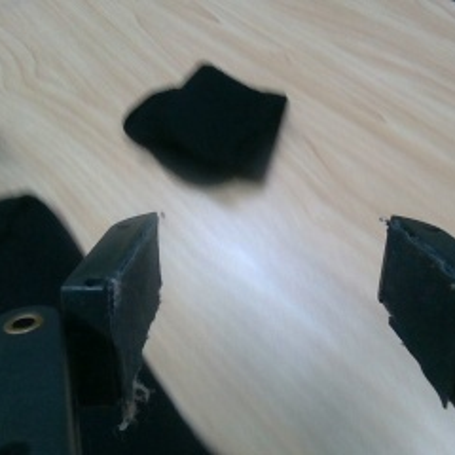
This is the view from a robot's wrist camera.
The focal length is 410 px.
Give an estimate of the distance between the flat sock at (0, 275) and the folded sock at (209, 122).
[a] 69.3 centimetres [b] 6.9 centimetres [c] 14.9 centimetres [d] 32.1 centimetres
[c] 14.9 centimetres
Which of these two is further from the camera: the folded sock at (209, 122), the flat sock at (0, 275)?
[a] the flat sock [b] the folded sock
[b] the folded sock
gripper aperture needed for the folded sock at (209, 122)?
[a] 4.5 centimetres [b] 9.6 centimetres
[b] 9.6 centimetres
